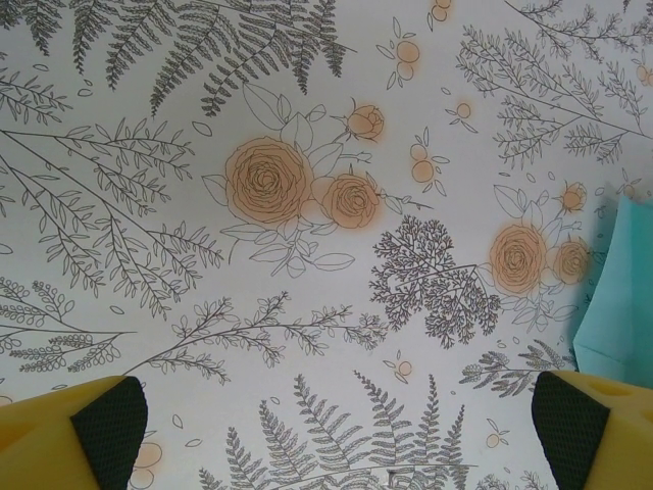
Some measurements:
Q: Need depth of the point at <509, 75> from the camera.
(A) 39.5 cm
(B) 12.5 cm
(C) 22.2 cm
A: C
Q: distance from camera to the point at <358, 199>?
(A) 32.9 cm
(B) 11.6 cm
(C) 19.5 cm
A: C
Q: In this picture, how far from the camera is the point at <77, 306>?
(A) 29.1 cm
(B) 53.3 cm
(C) 15.9 cm
(D) 97.8 cm
A: C
Q: Work out how far the point at <565, 432> is from the camera's viewpoint.
(A) 4.8 cm
(B) 2.8 cm
(C) 1.7 cm
(D) 8.1 cm
A: D
Q: So how far is the point at <509, 75> from the point at <358, 199>?
(A) 17.6 cm
(B) 7.8 cm
(C) 11.7 cm
(D) 26.4 cm
A: C
Q: Estimate the true distance between the point at <444, 147> and the point at <218, 364>.
(A) 15.6 cm
(B) 52.3 cm
(C) 28.5 cm
A: A
Q: depth of the point at <444, 147> relative to the point at <218, 364>, how much more
(A) 6.8 cm
(B) 13.7 cm
(C) 1.7 cm
(D) 3.4 cm
A: D
Q: What's the depth to the point at <461, 249>?
(A) 5.5 cm
(B) 2.8 cm
(C) 21.4 cm
(D) 10.8 cm
A: C
